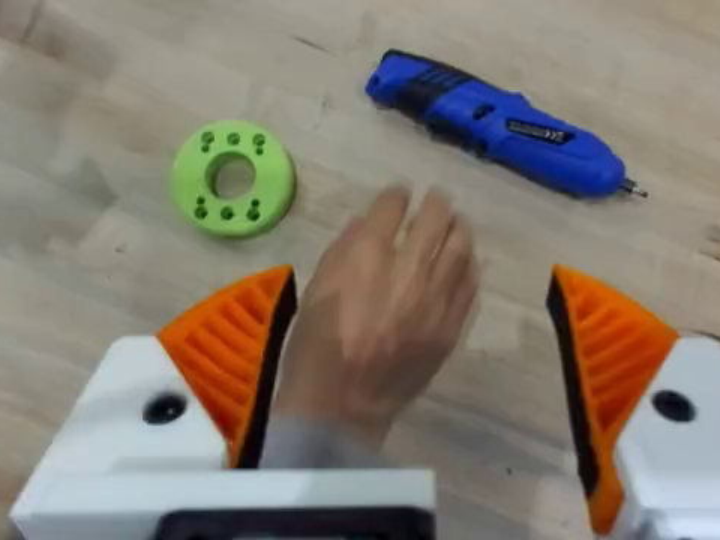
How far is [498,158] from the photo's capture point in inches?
16.14

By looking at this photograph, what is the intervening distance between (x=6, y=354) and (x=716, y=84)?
0.593 meters

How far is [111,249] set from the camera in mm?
440

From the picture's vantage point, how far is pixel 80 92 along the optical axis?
17.73 inches

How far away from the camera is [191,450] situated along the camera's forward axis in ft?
0.360

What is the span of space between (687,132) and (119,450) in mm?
457

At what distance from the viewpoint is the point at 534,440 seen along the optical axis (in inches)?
16.14

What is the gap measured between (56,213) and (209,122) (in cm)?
13.7

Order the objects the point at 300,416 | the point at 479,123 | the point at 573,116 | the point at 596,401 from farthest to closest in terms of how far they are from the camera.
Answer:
the point at 573,116
the point at 479,123
the point at 300,416
the point at 596,401

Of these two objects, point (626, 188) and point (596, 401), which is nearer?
point (596, 401)

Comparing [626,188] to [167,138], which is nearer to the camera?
[626,188]

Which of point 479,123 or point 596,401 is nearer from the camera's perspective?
point 596,401

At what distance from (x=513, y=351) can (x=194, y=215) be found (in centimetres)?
26.2

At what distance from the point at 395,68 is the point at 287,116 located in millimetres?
95

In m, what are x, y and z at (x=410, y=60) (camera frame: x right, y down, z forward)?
(0.037, -0.155, 0.402)

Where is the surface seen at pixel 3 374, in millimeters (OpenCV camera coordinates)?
(-268, 79, 440)

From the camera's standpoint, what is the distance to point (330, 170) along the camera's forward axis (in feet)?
1.420

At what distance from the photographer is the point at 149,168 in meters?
0.442

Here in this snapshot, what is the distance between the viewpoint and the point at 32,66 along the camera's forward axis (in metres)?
0.454

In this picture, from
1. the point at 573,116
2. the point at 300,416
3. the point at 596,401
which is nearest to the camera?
the point at 596,401

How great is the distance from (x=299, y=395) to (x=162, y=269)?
21.5 centimetres

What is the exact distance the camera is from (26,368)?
43.9 cm

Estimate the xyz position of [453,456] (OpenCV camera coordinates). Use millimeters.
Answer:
(71, 142, 414)
